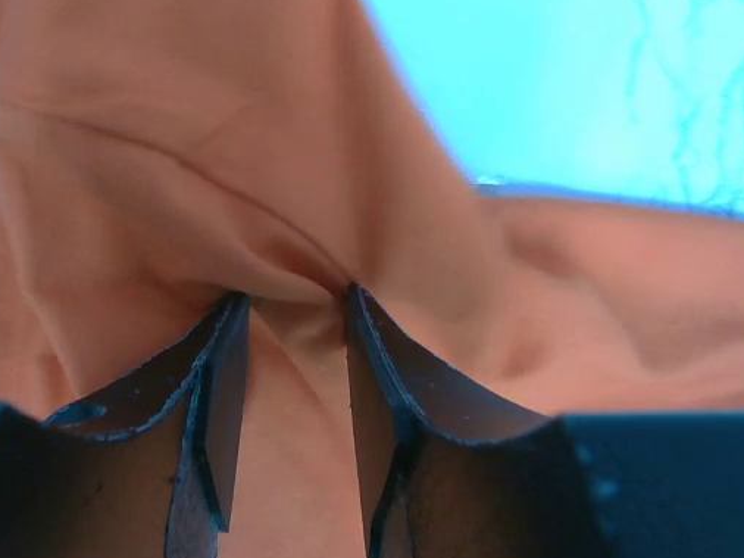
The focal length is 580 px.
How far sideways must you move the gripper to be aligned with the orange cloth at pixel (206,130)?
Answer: 1.9 centimeters to the left
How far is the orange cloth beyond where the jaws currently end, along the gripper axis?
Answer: 1.8 centimeters
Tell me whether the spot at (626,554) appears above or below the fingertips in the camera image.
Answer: below
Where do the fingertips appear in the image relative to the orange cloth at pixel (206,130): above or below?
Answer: below
